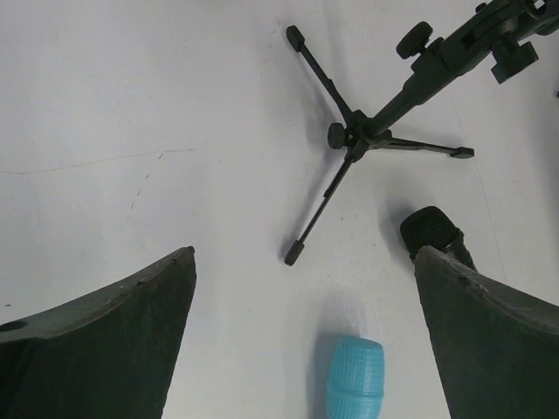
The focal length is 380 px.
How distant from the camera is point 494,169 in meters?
0.37

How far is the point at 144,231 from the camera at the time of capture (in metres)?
0.30

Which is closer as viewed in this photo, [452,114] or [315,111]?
[315,111]

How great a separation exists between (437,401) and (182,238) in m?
0.26

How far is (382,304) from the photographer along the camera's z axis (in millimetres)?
328

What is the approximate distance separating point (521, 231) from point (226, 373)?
1.027 feet

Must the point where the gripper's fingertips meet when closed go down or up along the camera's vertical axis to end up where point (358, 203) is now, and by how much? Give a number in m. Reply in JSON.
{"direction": "up", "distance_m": 0.024}

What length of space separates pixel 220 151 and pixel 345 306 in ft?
0.56

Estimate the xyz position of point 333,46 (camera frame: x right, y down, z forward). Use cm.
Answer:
(5.2, -15.7, 35.8)

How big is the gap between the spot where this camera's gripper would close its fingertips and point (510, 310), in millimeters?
80

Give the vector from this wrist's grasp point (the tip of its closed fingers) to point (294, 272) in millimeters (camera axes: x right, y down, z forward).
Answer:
(3, 34, 171)

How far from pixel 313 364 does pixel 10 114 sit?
30.8 centimetres

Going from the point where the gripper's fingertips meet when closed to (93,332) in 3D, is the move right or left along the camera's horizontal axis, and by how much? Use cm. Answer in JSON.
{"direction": "left", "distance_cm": 5.0}

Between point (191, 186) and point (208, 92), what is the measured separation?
85mm

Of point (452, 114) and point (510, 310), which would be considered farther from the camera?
point (452, 114)

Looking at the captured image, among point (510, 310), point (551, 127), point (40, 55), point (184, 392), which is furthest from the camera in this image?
point (551, 127)

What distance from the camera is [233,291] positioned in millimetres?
309

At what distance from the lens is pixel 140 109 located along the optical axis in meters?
0.32

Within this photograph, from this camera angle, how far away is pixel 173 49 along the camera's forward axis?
13.05 inches

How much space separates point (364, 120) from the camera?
11.98 inches

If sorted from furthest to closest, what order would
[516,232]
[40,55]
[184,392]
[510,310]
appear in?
[516,232], [40,55], [184,392], [510,310]

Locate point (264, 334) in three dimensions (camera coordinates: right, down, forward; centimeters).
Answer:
(-1.2, 10.2, 30.8)

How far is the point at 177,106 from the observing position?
1.064ft

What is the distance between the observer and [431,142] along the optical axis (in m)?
0.36

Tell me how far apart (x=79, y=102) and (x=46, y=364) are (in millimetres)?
292

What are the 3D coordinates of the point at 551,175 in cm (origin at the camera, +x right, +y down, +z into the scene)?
(29.3, -3.6, 38.0)
